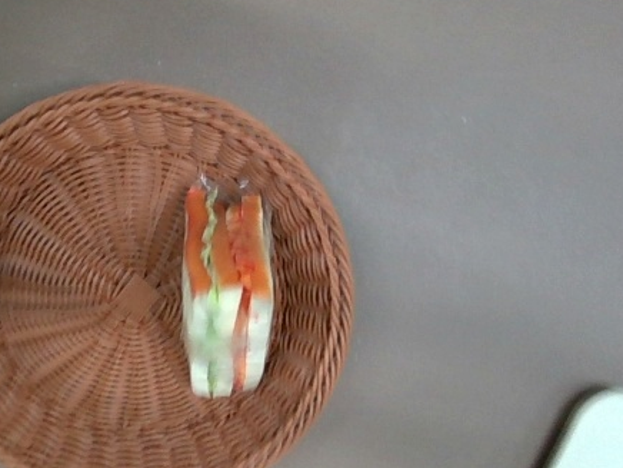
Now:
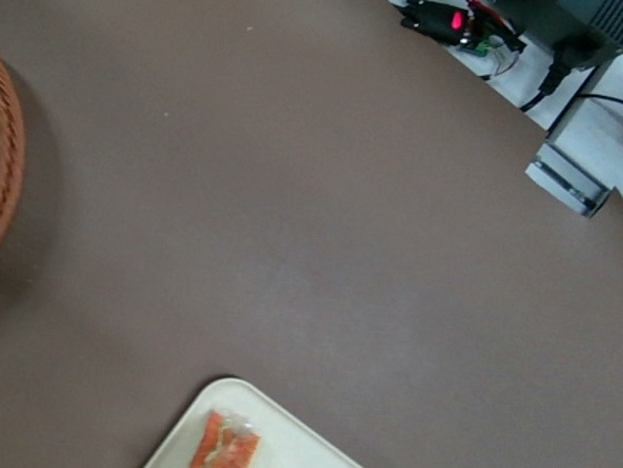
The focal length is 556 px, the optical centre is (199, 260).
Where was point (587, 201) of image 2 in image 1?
out of view
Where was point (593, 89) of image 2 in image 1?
out of view
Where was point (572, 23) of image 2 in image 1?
out of view
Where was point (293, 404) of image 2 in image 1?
out of view
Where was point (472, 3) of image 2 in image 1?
out of view
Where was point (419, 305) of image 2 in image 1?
out of view
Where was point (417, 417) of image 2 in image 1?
out of view
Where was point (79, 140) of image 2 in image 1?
[364, 196]
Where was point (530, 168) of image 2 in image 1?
out of view
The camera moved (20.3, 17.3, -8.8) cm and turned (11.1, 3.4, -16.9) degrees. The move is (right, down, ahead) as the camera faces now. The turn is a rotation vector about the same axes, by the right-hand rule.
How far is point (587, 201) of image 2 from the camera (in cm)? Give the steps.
Same point in image 1: out of view, so can't triangulate
Estimated depth: about 53.2 cm
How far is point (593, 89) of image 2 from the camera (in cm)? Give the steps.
Same point in image 1: out of view, so can't triangulate
Estimated depth: about 52.8 cm
